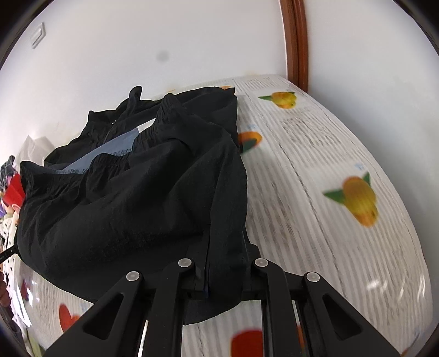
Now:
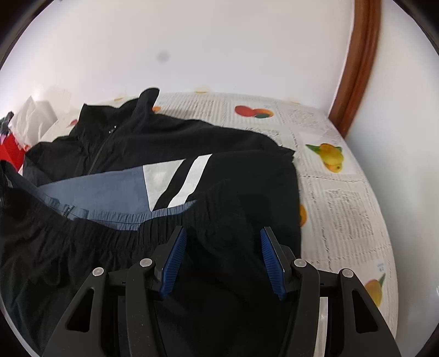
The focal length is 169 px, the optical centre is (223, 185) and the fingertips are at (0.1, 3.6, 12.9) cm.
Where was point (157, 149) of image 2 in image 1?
[146, 118]
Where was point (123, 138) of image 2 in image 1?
[122, 121]
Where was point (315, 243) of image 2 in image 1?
[274, 154]
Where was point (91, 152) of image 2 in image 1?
[101, 138]
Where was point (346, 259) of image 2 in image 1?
[312, 161]
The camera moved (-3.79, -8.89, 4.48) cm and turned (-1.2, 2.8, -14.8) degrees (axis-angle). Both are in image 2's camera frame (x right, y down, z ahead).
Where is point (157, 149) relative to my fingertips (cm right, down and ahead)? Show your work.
In image 1: (146, 118)
Lens distortion: too large to triangulate
Depth by eye ≈ 20.5 cm
Right of the camera ≈ -8.6 cm
Down from the camera ≈ -4.7 cm
From the fingertips = (right, down, depth) − fingertips = (-8.6, -4.7, 20.5) − (0.1, 3.6, 12.9) = (-8.7, -8.3, 7.6) cm
Between the fingers? no
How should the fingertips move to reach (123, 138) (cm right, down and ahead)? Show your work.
In image 1: (122, 121)
Lens distortion: too large to triangulate
Depth by eye ≈ 21.5 cm
Right of the camera ≈ -15.2 cm
Down from the camera ≈ -7.1 cm
From the fingertips = (right, down, depth) − fingertips = (-15.2, -7.1, 21.5) − (0.1, 3.6, 12.9) = (-15.3, -10.7, 8.6) cm
Between the fingers? no
